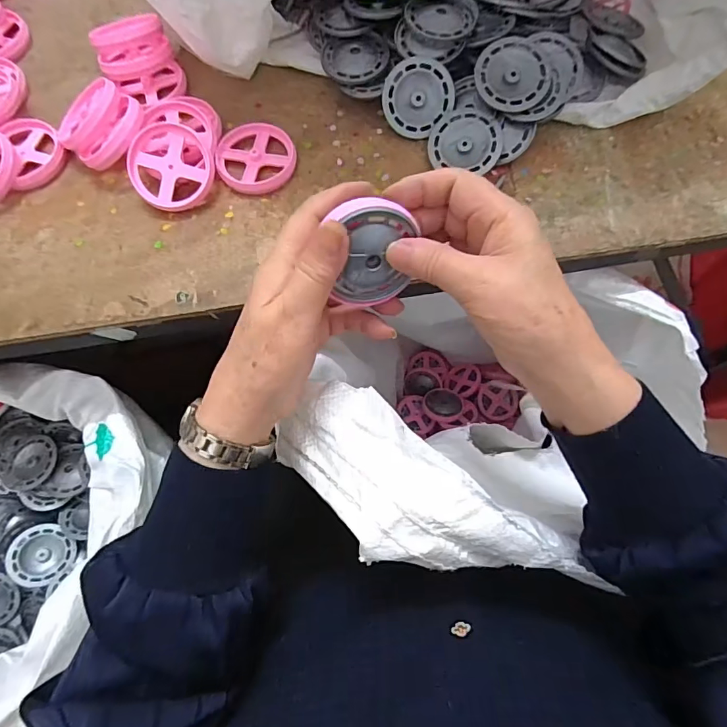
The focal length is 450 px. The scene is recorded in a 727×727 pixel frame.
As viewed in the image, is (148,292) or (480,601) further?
(148,292)

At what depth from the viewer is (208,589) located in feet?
0.836

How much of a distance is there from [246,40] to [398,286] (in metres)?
0.252

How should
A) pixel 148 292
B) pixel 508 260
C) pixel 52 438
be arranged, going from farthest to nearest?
pixel 52 438
pixel 148 292
pixel 508 260

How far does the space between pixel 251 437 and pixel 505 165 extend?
301 mm

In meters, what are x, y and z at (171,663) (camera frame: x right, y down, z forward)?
(-0.101, 0.158, 0.238)

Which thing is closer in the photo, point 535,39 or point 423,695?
point 423,695

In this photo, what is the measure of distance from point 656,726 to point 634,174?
374 mm

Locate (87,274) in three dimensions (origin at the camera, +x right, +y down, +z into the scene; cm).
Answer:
(-21.1, -6.8, 34.5)

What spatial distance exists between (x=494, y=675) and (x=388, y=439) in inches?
5.56

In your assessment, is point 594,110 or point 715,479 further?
point 594,110

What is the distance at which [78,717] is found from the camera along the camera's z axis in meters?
0.226

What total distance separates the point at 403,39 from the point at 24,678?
57.5cm

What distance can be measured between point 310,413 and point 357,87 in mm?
282

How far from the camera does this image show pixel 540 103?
0.357m

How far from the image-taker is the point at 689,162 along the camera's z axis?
374 mm

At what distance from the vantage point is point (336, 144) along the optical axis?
38.6cm

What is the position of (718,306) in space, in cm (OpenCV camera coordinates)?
(80.8, -13.0, 102.9)

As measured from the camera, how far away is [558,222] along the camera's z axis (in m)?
0.355

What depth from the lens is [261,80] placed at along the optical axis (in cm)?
41.3

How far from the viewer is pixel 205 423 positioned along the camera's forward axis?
0.802 feet

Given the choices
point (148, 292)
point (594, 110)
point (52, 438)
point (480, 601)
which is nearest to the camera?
point (480, 601)

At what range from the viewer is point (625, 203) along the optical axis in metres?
0.361
